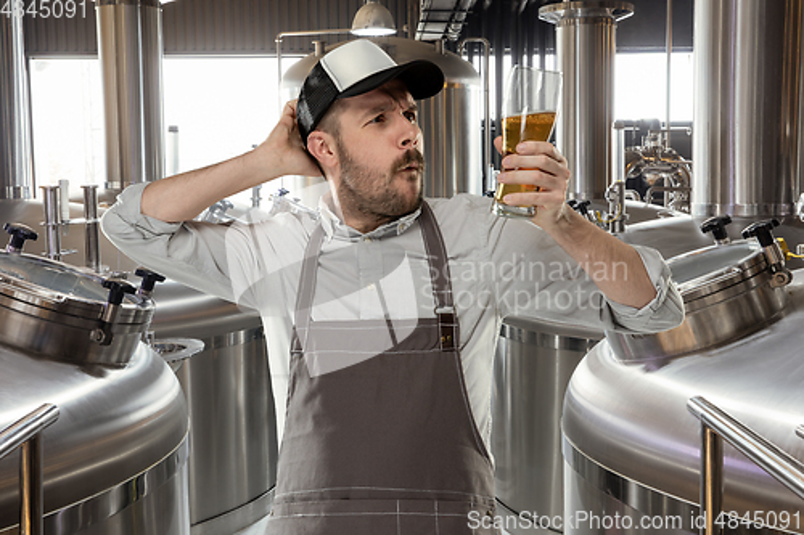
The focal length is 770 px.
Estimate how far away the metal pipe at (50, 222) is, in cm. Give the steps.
Endpoints: (49, 185), (55, 259)
Real span: about 25.4 cm
Apparent span = sqrt((55 - 49)^2 + (259 - 185)^2) = 74 px
Depth = focal length * real span / apparent span = 770 * 25.4 / 74 = 264.3 cm
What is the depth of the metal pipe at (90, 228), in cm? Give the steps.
Endpoints: (89, 184), (93, 269)
Real span: about 31.2 cm
Apparent span = sqrt((93 - 89)^2 + (269 - 184)^2) = 85 px
Depth = focal length * real span / apparent span = 770 * 31.2 / 85 = 282.6 cm
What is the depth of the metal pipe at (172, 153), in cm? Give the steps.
Endpoints: (172, 124), (172, 175)
Real span: about 35.3 cm
Apparent span = 175 - 124 = 51 px
Depth = focal length * real span / apparent span = 770 * 35.3 / 51 = 533.0 cm
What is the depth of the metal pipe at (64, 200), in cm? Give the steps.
Endpoints: (63, 178), (64, 222)
Real span: about 17.8 cm
Apparent span = sqrt((64 - 63)^2 + (222 - 178)^2) = 44 px
Depth = focal length * real span / apparent span = 770 * 17.8 / 44 = 311.5 cm
